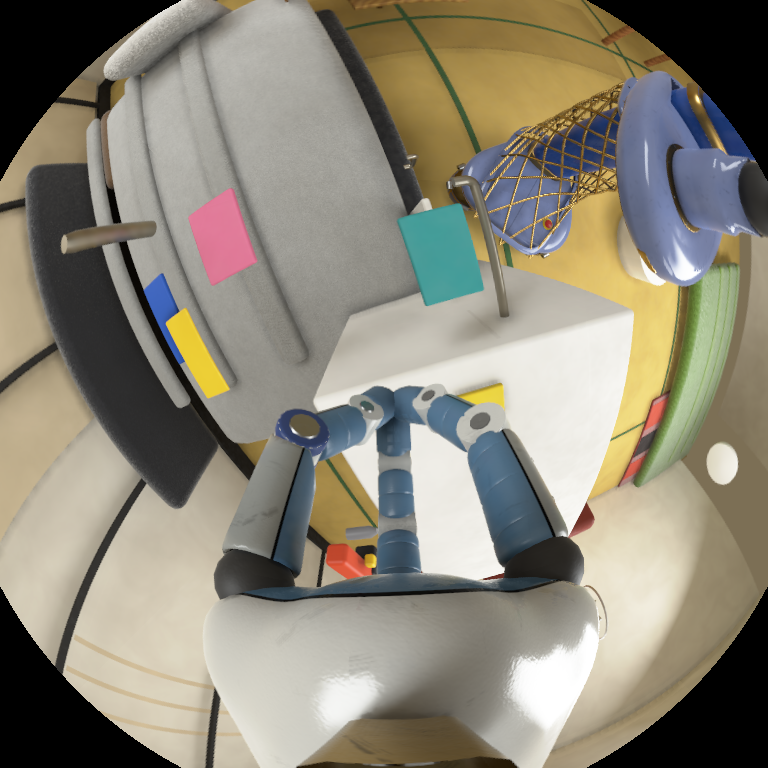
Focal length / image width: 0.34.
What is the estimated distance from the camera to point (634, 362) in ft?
4.18

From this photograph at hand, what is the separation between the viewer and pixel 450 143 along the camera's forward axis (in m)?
0.77

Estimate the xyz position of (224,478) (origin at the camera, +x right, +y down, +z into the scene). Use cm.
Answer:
(-104.6, 62.0, 141.8)

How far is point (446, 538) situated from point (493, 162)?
1.17 m

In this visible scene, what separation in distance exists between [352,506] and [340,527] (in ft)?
1.35

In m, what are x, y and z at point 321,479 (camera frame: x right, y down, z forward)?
(-0.453, 0.693, 1.775)

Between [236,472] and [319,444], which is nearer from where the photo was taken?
[319,444]

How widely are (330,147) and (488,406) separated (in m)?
0.75

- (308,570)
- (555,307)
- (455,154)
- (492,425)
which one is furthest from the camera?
(308,570)

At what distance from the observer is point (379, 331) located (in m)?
0.50

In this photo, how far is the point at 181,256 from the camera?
0.59 m

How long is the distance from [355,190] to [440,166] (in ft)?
2.00

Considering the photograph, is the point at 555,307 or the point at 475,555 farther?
the point at 475,555

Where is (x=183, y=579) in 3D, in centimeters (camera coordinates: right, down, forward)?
(-103.9, 101.3, 79.4)

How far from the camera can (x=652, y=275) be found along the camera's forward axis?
31.51 inches

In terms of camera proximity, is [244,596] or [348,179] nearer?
[244,596]

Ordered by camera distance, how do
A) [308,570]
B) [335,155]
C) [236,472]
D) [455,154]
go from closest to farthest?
1. [335,155]
2. [455,154]
3. [236,472]
4. [308,570]

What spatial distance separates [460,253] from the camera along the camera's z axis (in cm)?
24.1

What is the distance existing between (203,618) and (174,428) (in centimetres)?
107.5

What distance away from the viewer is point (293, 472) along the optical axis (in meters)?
0.06

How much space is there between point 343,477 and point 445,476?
1479mm

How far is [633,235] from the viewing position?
243 millimetres

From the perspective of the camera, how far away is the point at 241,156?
457 millimetres
